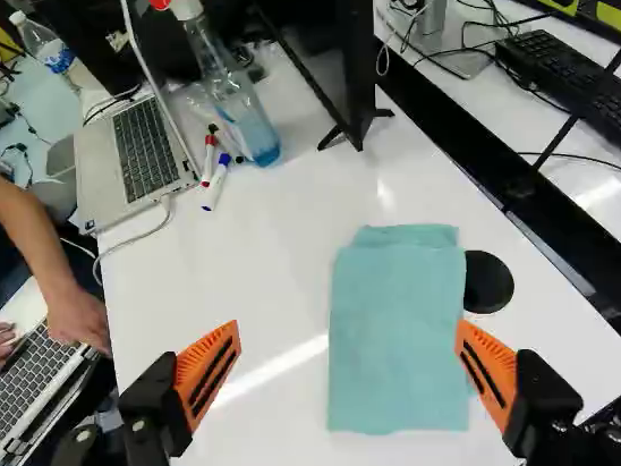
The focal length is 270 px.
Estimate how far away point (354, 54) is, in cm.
30.5
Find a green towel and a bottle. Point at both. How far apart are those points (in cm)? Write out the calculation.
Green towel: at (398, 279), depth: about 35.5 cm
Bottle: at (61, 62), depth: about 53.0 cm
Gap in the image plane: about 78.8 cm
Depth gap = 53.0 - 35.5 = 17.5 cm
Distance = sqrt(gap in the image plane^2 + depth gap^2) = sqrt(78.8^2 + 17.5^2) = 80.7 cm
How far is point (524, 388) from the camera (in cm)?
10.7
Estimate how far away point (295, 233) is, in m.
0.425
